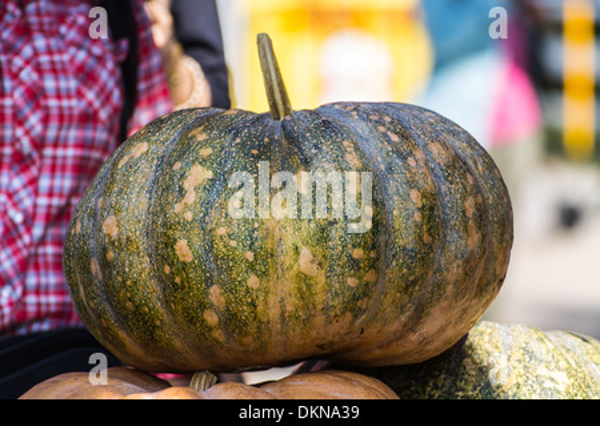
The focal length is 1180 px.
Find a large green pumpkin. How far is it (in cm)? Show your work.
Position in the image: (276, 244)
Edge pixels: (64, 260), (508, 220)
Size in the image = sqrt((508 - 64)**2 + (260 - 220)**2) = 446 px
Physical size ~ 28.0 cm
Distance = focal length * physical size / size in the image = 1180 * 28.0 / 446 = 74.1 cm
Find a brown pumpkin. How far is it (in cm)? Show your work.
Position in the image: (210, 389)
Edge pixels: (23, 394), (396, 397)
Size in the image = sqrt((396 - 23)**2 + (397 - 394)**2) = 373 px
Physical size ~ 23.4 cm
Distance = focal length * physical size / size in the image = 1180 * 23.4 / 373 = 74.0 cm
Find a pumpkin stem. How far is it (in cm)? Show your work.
Position in the image: (272, 79)
Edge pixels: (262, 33), (282, 119)
Size in the image = sqrt((282 - 262)**2 + (119 - 33)**2) = 88 px
Physical size ~ 6.0 cm
Distance = focal length * physical size / size in the image = 1180 * 6.0 / 88 = 80.5 cm
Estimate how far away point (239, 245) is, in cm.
71.5
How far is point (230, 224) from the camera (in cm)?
71.7
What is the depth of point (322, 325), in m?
0.72
